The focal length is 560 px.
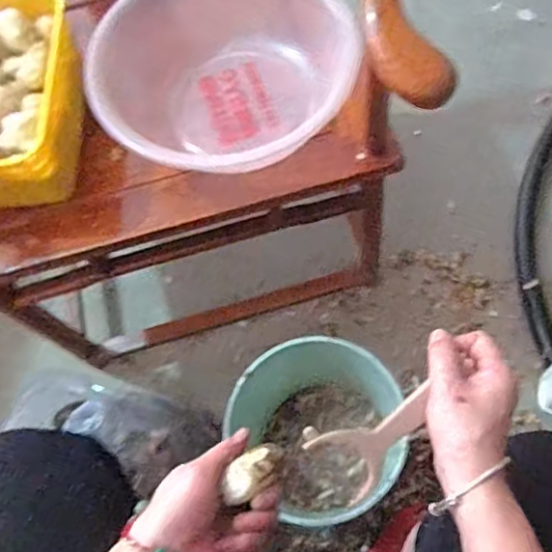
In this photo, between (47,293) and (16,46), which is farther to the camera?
(47,293)

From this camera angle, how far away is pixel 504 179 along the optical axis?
41.71 inches

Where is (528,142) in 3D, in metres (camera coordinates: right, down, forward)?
(0.501, -0.263, 1.065)

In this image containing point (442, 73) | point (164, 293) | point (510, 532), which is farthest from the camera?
point (164, 293)

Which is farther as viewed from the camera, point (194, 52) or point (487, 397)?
point (194, 52)

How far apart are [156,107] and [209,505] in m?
0.49

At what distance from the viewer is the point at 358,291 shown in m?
1.01

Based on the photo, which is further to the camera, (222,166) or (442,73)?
(222,166)

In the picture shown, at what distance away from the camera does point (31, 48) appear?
2.247 feet

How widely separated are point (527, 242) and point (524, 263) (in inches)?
1.86

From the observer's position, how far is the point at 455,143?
1.13 metres

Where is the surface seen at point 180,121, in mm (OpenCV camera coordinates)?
(-113, -190, 717)

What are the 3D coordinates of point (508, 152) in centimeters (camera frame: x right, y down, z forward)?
(46.4, -24.3, 107.5)

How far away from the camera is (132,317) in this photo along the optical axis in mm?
1051

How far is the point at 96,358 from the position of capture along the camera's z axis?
3.229ft

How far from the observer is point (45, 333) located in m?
0.93

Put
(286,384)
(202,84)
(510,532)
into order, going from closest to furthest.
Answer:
(510,532) < (202,84) < (286,384)

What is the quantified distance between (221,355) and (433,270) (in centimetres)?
42.0

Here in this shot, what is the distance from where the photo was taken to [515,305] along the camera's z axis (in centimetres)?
95.7

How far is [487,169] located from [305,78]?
1.757 feet

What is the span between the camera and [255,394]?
759 millimetres

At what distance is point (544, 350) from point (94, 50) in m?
0.79

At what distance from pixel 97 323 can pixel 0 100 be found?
0.43m
